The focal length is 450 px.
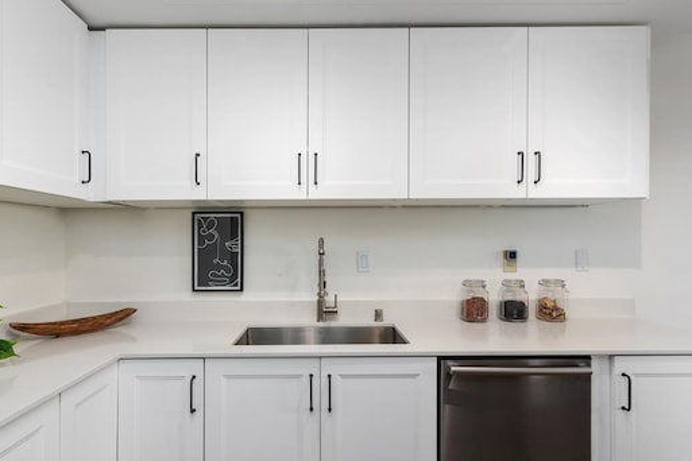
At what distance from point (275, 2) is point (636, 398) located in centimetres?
203

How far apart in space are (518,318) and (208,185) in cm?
160

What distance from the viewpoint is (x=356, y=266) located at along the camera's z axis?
7.49 ft

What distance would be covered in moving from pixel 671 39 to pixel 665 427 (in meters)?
1.92

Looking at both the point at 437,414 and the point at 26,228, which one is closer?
the point at 437,414

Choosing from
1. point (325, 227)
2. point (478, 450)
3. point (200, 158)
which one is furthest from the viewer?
point (325, 227)

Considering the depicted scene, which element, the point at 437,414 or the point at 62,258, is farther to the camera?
the point at 62,258

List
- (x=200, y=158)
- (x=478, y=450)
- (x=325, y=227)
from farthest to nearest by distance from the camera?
1. (x=325, y=227)
2. (x=200, y=158)
3. (x=478, y=450)

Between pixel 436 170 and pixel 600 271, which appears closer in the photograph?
pixel 436 170

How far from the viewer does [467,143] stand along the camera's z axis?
6.37 ft

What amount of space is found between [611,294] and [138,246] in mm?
2440

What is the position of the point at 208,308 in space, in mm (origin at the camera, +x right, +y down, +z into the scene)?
(-694, 392, 2205)

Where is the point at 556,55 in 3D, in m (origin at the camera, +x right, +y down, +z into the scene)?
(0.89, -0.74, 1.97)

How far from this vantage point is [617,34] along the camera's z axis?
198 cm

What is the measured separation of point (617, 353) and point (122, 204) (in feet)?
7.09

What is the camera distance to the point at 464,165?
76.5 inches

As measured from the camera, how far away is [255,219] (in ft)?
7.44

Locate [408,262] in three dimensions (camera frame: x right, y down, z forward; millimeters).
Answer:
(317, 166, 2301)

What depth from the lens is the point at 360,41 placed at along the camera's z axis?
6.35 feet

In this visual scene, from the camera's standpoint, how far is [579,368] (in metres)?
1.63

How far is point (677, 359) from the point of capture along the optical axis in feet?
5.44

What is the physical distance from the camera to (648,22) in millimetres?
2008

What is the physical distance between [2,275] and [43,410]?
0.92 m
